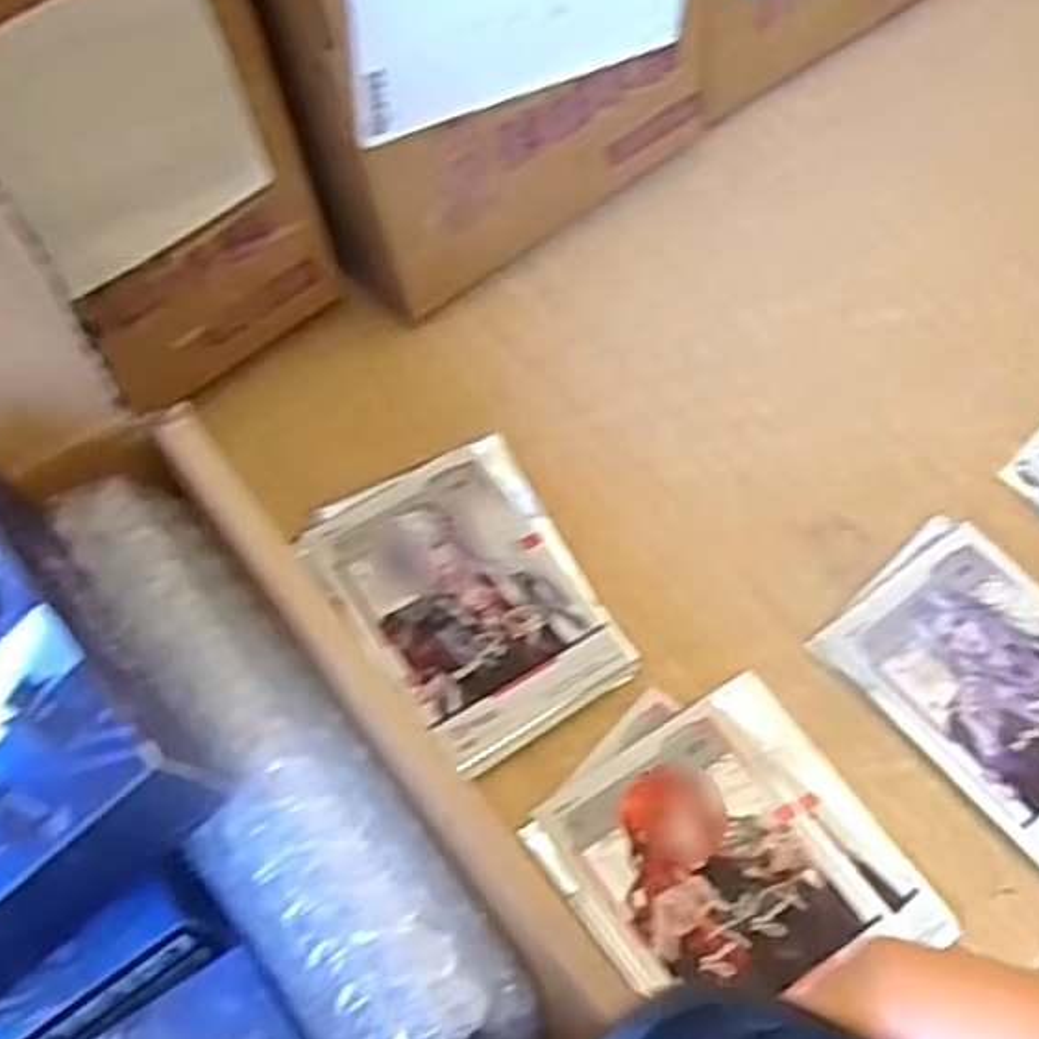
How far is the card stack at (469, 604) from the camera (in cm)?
37.4
